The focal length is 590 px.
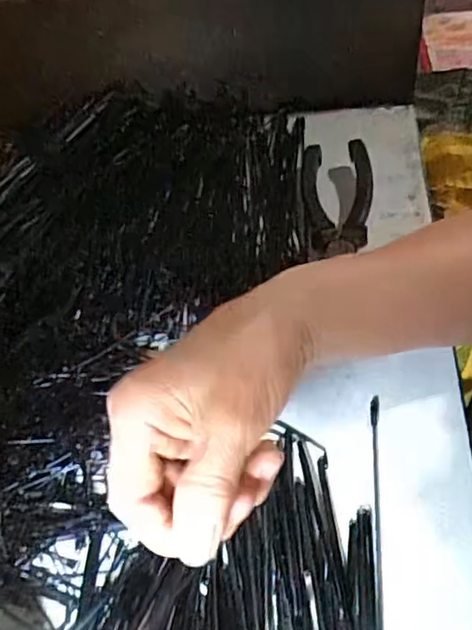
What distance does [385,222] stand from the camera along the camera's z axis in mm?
440

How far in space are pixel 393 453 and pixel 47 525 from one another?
20.0 centimetres

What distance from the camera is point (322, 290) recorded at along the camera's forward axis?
25.8 centimetres

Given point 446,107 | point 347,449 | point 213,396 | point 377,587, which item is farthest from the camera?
point 446,107

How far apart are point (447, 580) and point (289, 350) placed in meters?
0.156

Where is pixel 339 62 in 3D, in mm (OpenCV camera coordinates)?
(90, -215, 526)

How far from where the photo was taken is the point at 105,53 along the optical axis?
553mm

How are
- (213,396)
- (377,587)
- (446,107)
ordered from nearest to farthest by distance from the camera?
1. (213,396)
2. (377,587)
3. (446,107)

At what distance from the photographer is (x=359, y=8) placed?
477 mm

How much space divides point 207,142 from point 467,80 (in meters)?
0.437

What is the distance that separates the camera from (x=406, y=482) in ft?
1.042

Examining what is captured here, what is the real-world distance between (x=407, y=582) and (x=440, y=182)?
14.82 inches

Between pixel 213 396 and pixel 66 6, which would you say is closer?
pixel 213 396

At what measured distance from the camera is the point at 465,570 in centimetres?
28.2

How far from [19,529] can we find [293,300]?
0.206m

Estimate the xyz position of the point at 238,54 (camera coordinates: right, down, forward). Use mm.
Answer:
(4, -216, 522)

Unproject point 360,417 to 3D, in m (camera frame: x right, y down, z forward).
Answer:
(0.075, 0.062, 0.346)

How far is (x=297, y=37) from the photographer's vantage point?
50.6cm

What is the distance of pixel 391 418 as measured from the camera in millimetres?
340

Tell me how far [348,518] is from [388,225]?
0.740ft

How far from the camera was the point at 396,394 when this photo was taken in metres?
0.349

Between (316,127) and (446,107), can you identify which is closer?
(316,127)

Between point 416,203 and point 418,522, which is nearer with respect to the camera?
point 418,522
